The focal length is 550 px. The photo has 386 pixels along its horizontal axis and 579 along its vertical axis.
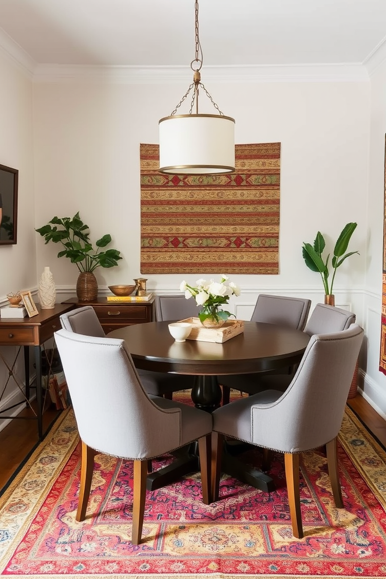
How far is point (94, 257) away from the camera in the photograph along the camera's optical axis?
4.83m

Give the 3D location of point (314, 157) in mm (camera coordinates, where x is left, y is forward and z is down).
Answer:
(-1085, 4916, -1177)

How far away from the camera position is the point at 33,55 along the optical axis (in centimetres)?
449

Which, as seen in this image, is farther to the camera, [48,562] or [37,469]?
[37,469]

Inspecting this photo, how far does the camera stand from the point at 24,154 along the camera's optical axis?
4.66 m

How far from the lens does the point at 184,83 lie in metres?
4.86

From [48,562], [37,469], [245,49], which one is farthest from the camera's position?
[245,49]

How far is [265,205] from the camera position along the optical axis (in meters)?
4.94

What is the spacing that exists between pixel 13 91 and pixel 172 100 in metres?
1.35

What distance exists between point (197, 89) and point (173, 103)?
1.98 meters

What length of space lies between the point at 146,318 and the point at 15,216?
1.31 m

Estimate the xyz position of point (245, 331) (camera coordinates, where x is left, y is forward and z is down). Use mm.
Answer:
(-323, 3411, 259)

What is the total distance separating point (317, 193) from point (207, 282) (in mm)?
2244

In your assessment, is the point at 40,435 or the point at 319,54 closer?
the point at 40,435

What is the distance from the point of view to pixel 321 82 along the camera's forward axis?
4.85 metres

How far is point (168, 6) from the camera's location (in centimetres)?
349

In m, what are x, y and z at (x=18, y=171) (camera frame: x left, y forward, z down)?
(1.42, 4.47, -0.96)

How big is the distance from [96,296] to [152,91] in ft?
6.18

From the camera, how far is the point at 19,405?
4329mm

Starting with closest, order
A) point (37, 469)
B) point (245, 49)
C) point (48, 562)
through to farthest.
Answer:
point (48, 562)
point (37, 469)
point (245, 49)

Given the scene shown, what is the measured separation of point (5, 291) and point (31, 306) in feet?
1.19

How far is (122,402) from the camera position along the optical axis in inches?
92.6
